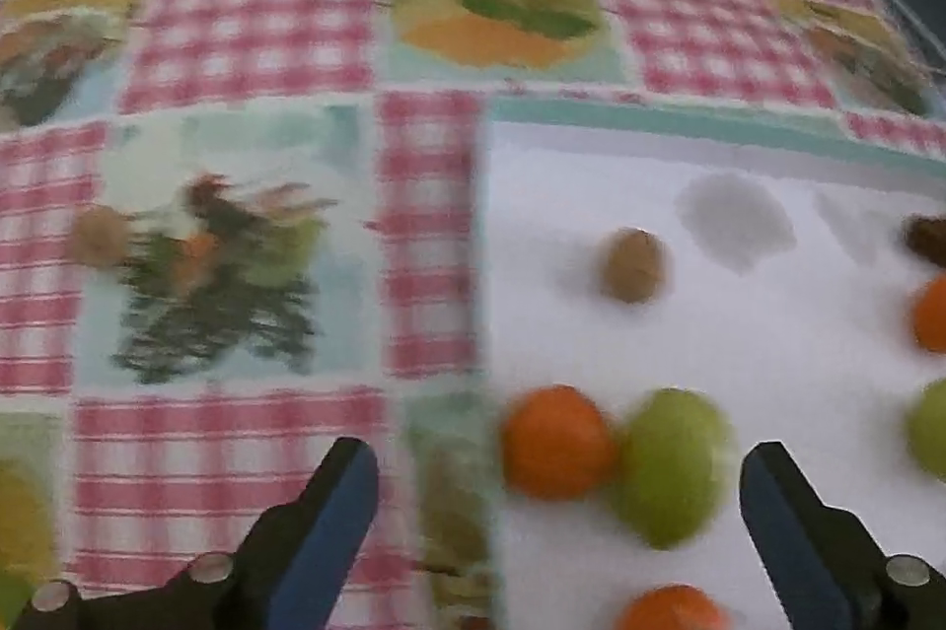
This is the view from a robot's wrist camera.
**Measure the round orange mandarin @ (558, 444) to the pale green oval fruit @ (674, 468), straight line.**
Approximately 1.4 inches.

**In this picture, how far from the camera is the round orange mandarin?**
Approximately 6.7 inches.

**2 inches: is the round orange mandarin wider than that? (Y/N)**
N.

